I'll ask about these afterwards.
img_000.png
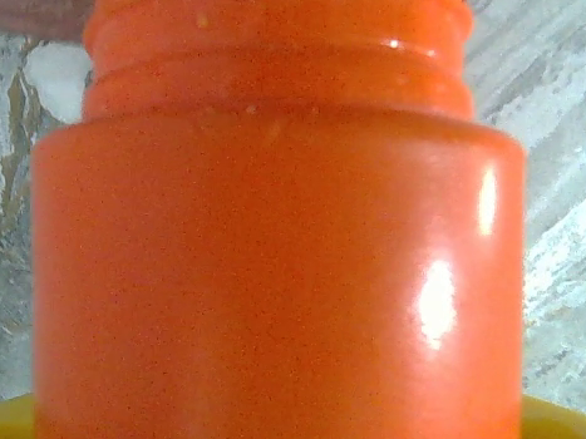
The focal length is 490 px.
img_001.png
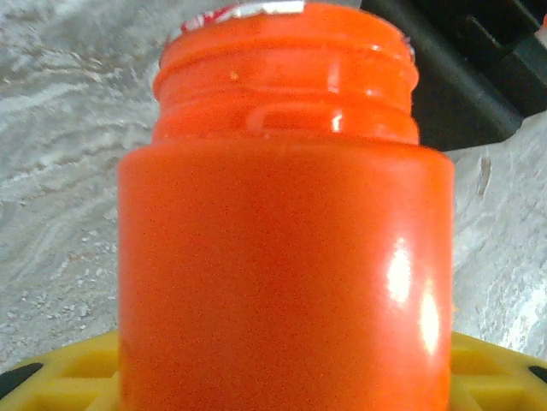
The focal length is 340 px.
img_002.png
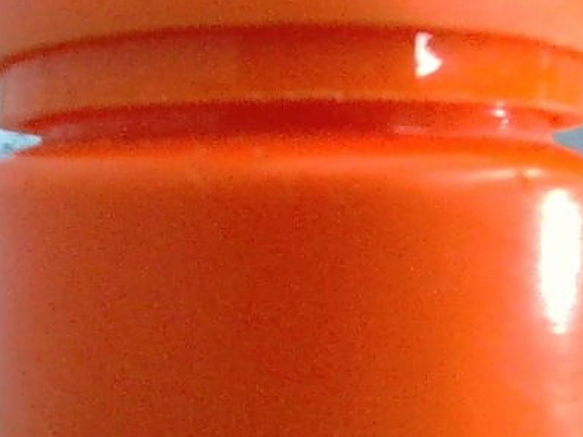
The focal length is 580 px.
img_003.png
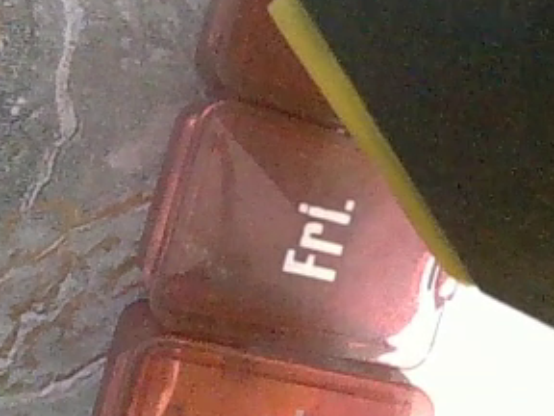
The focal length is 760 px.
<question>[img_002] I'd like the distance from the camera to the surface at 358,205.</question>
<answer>About 1.7 in.</answer>
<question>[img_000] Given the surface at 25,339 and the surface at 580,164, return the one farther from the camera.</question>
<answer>The surface at 25,339.</answer>
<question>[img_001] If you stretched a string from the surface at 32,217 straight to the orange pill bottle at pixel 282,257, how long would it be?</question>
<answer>About 8.9 in.</answer>
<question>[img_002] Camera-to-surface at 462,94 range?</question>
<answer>About 1.8 in.</answer>
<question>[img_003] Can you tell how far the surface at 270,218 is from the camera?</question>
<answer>About 3.6 in.</answer>
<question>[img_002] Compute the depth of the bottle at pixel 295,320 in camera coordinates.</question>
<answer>About 1.7 in.</answer>
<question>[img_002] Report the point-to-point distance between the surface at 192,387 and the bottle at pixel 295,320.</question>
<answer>About 0.4 in.</answer>
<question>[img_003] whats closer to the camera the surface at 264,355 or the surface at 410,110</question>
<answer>The surface at 410,110.</answer>
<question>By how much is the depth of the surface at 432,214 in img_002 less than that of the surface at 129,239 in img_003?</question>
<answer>2.7 in.</answer>
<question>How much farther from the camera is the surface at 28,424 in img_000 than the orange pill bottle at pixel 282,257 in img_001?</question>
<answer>0.9 in.</answer>
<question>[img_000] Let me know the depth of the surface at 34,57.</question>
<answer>About 4.3 in.</answer>
